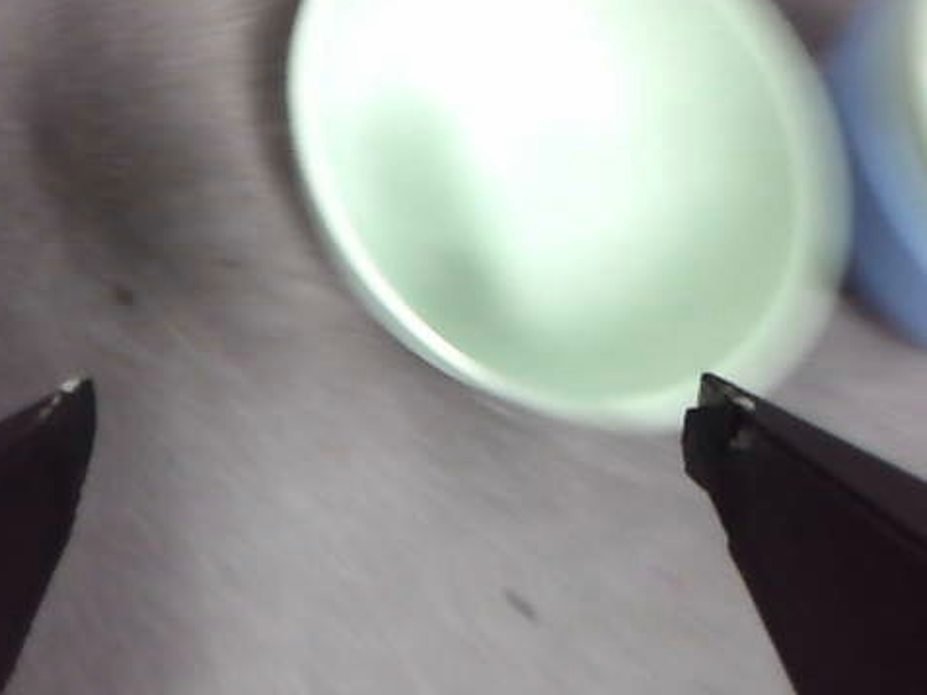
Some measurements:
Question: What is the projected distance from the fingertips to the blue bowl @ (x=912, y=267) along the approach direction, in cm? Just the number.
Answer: 11.3

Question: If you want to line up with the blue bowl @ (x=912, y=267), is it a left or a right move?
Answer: right

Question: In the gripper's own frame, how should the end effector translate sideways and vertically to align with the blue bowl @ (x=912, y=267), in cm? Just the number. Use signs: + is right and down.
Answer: [14.4, 2.5]

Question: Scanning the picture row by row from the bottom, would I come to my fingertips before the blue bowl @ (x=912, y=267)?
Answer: yes

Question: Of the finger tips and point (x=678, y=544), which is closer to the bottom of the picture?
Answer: point (x=678, y=544)

